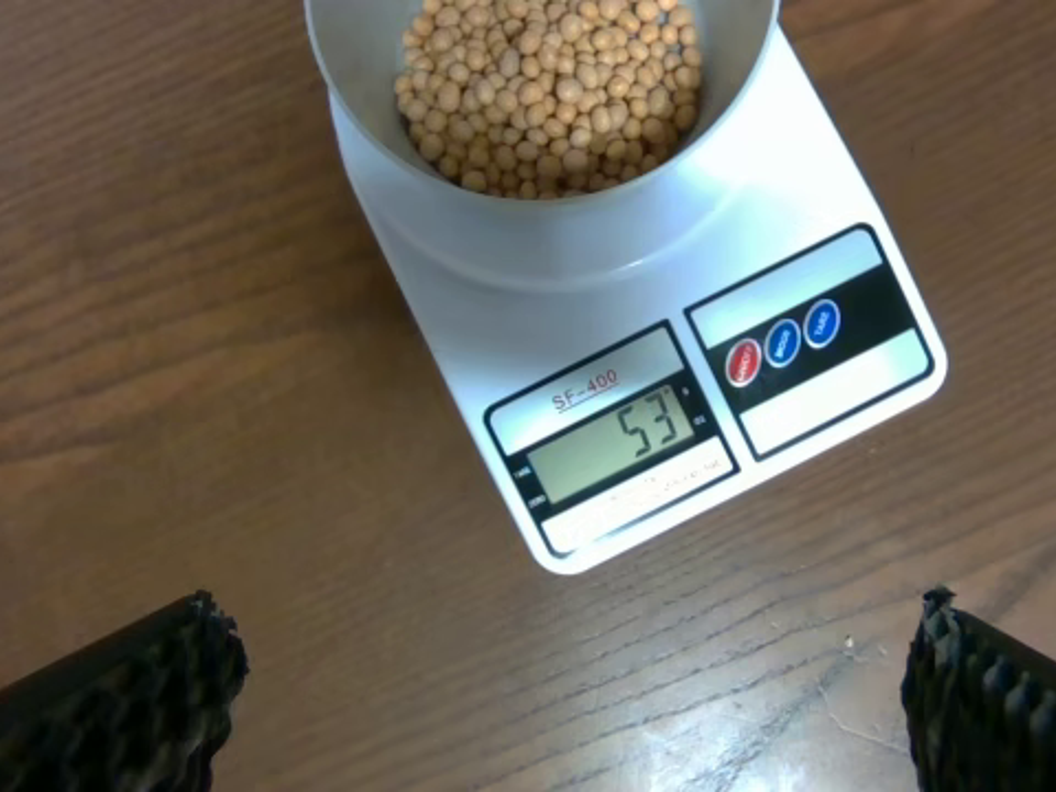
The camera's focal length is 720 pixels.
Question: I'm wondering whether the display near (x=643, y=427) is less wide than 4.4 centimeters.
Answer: yes

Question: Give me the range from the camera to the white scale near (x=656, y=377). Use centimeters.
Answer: 23.1 centimeters

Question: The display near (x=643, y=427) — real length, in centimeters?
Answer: 5.1 centimeters

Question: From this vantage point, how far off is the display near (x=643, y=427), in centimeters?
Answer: 23.2 centimeters

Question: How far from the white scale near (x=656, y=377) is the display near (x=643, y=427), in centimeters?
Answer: 1.7 centimeters

